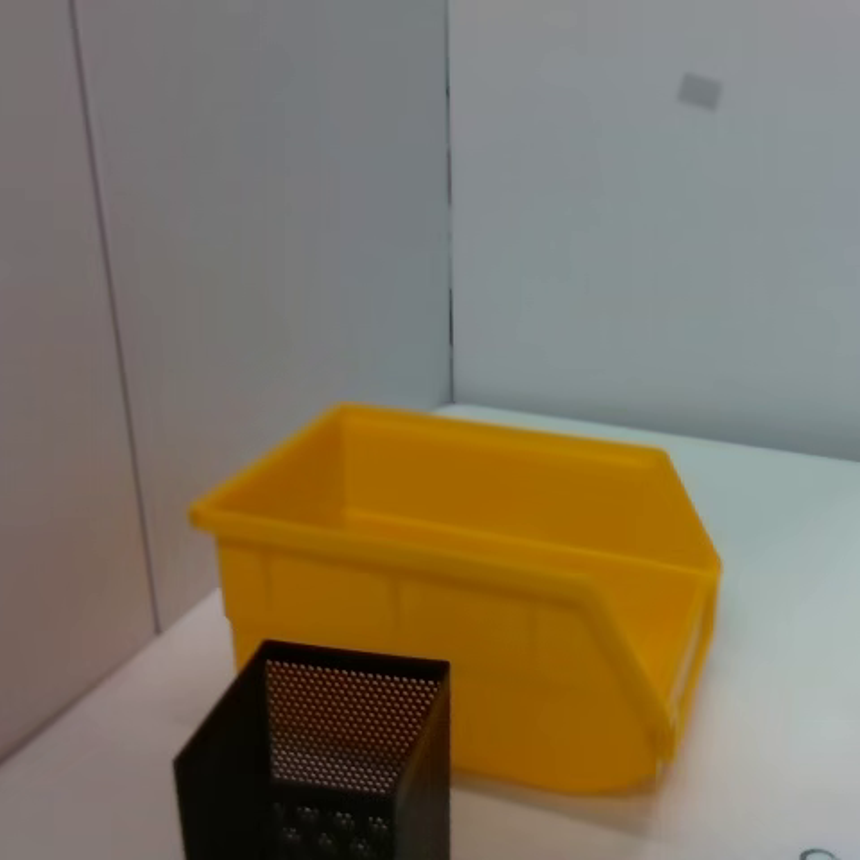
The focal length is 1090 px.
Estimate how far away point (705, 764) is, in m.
0.519
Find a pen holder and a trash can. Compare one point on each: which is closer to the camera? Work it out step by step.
Pen holder: at (319, 753), depth ~ 41.6 cm
Trash can: at (464, 608), depth ~ 46.1 cm
Depths: 41.6 < 46.1
Closer to the camera: pen holder
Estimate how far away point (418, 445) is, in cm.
58.6
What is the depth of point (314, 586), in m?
0.480
